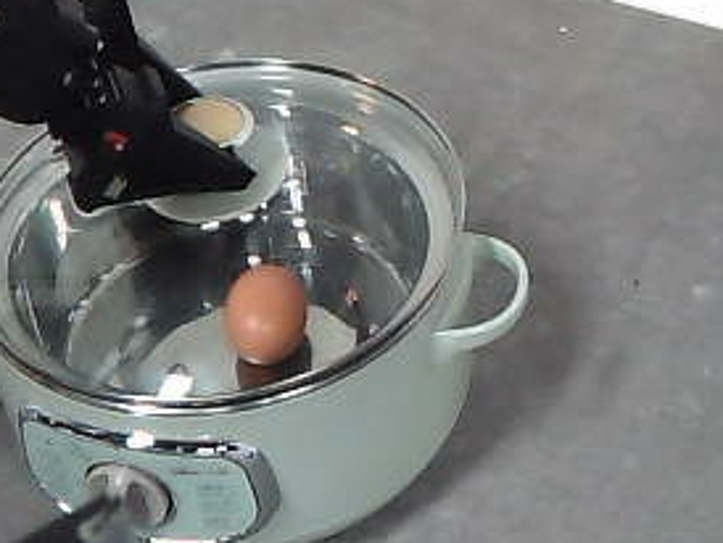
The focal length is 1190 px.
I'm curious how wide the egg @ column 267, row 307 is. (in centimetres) It's about 4.1 cm across.
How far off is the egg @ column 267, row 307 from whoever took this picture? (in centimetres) The camera is 60.2 cm from the egg @ column 267, row 307.
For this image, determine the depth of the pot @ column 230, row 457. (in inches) The pot @ column 230, row 457 sits about 20.2 in away.
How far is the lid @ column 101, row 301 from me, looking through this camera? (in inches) Roughly 25.2 in from the viewpoint.
